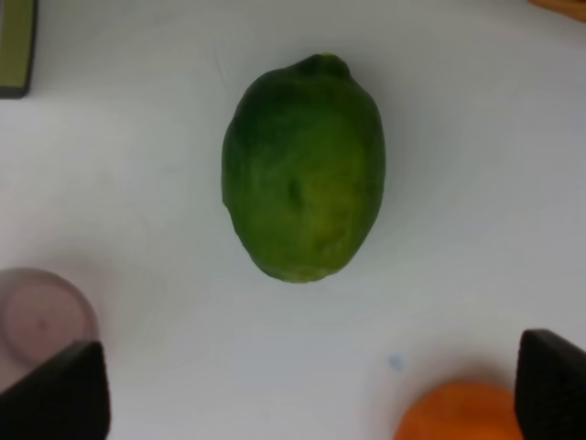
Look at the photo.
Which lies at the greater depth: point [332, 269] or point [98, 136]? Format: JSON
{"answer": "point [98, 136]"}
Camera-to-point [354, 192] range, in meters? Format: JSON
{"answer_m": 0.22}
Estimate the distance between the camera and point [569, 275]. Use meters. Format: JSON
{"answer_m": 0.30}
is point [212, 151] more distant from the lens than point [566, 357]
Format: JSON
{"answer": true}
Report the depth value at point [71, 226]. Use meters. Format: JSON
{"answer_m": 0.27}
